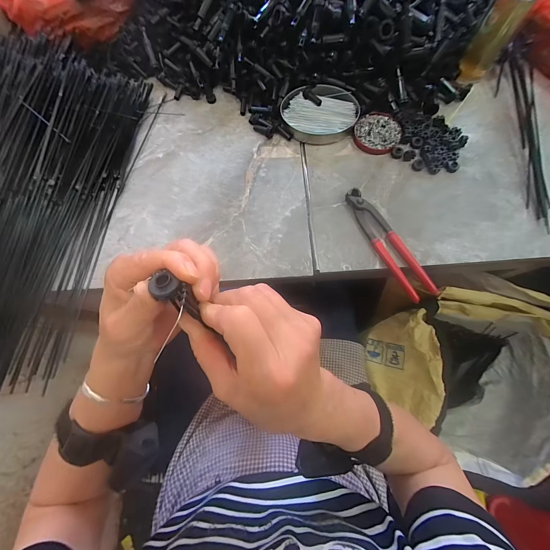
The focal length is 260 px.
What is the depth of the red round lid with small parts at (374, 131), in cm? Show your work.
Edge pixels: (353, 134), (402, 134)
Actual size parallel to the image plane ~ 8.8 cm
Size in pixels = 402 - 353 = 49 px
Distance = focal length * actual size / size in pixels = 260 * 8.8 / 49 = 46.7 cm
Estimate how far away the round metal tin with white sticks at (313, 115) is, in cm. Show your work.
Edge pixels: (279, 113), (360, 113)
Actual size parallel to the image plane ~ 14.6 cm
Size in pixels = 360 - 279 = 81 px
Distance = focal length * actual size / size in pixels = 260 * 14.6 / 81 = 46.9 cm
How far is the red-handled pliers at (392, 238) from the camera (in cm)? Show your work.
Edge pixels: (352, 188), (433, 295)
Actual size parallel to the image plane ~ 21.2 cm
Size in pixels = sqrt((433 - 352)**2 + (295 - 188)**2) = 134 px
Distance = focal length * actual size / size in pixels = 260 * 21.2 / 134 = 41.1 cm
